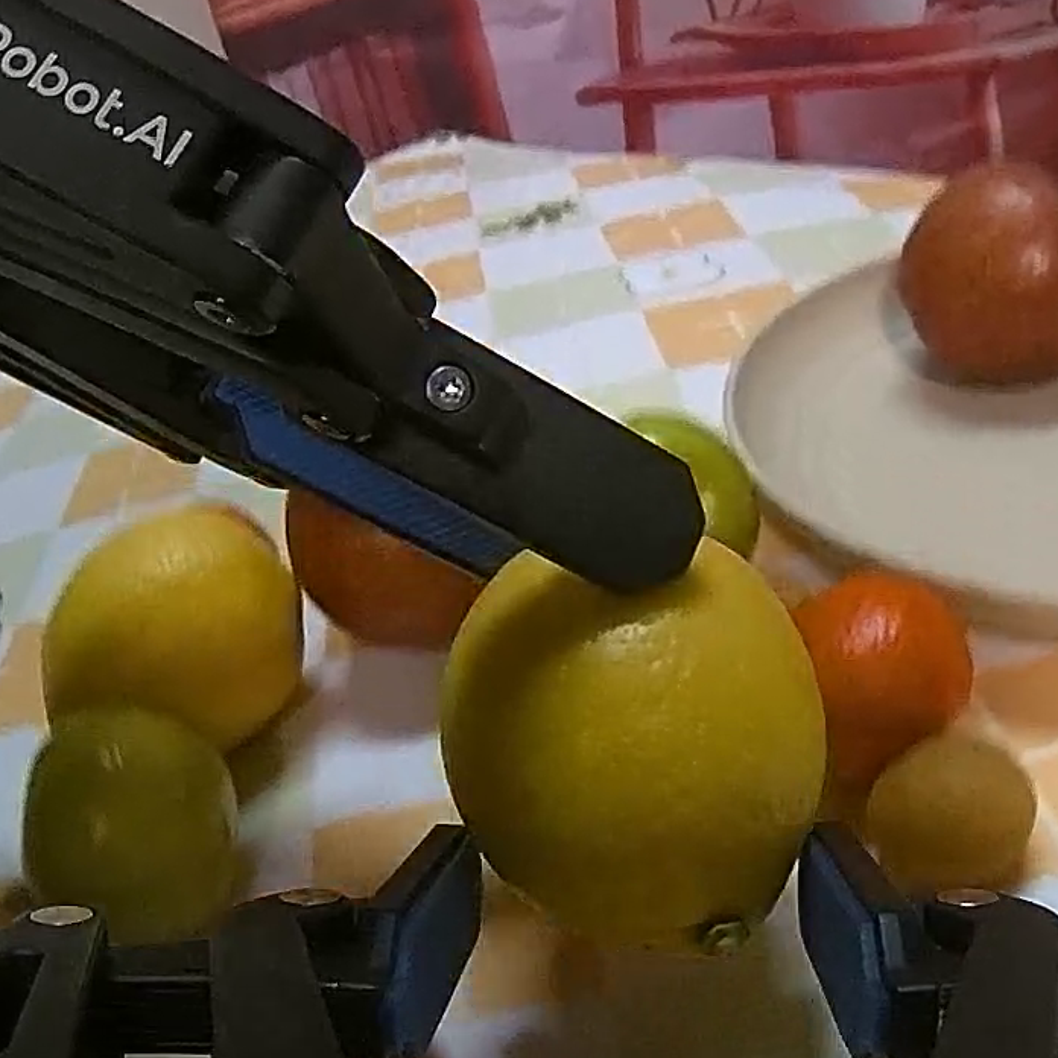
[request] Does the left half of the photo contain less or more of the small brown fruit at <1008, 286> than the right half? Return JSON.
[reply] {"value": "less"}
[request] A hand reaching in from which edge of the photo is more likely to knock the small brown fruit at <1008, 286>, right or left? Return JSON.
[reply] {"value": "right"}
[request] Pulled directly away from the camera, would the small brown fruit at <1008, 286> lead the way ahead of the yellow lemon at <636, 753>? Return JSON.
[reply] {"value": "yes"}
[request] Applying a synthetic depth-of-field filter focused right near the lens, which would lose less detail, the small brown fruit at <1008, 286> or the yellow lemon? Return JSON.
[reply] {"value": "the yellow lemon"}
